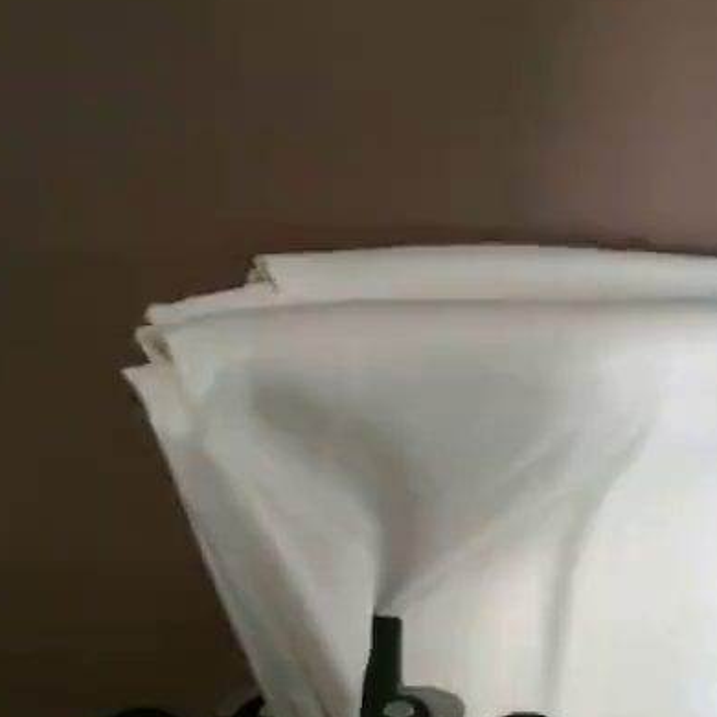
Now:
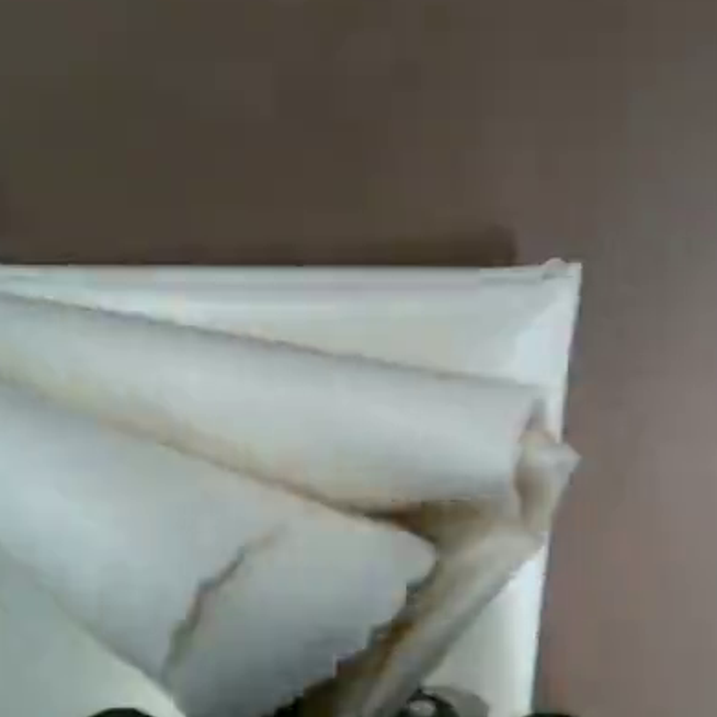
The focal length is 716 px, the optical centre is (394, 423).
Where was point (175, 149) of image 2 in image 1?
[500, 76]
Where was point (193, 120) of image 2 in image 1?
[521, 41]
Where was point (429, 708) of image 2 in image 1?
on the gripper
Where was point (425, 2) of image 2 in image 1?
out of view
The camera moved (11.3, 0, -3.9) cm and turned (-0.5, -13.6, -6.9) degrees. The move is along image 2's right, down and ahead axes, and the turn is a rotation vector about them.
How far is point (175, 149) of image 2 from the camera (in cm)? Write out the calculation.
In image 1: (500, 76)
Lens distortion: small
Without the rotation = (500, 76) rotated by (0.5, 13.6, 6.9) degrees = (730, 69)
Shift in x = 730 - 175 = 555 px
Pixels from centre = 730 - 394 = 336 px
Depth = (focal length × move right - pixels from centre × move ahead) / shift = (716 × 11.3 - 336 × (-3.9)) / 555 = (8090.8 - (-1310.4)) / 555 = 9401.2 / 555 = 16.9 cm
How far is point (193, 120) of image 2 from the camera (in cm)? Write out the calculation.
In image 1: (521, 41)
Lens distortion: small
Without the rotation = (521, 41) rotated by (0.5, 13.6, 6.9) degrees = (760, 31)
Shift in x = 760 - 193 = 567 px
Pixels from centre = 760 - 394 = 366 px
Depth = (focal length × move right - pixels from centre × move ahead) / shift = (716 × 11.3 - 366 × (-3.9)) / 567 = (8090.8 - (-1427.4)) / 567 = 9518.2 / 567 = 16.8 cm
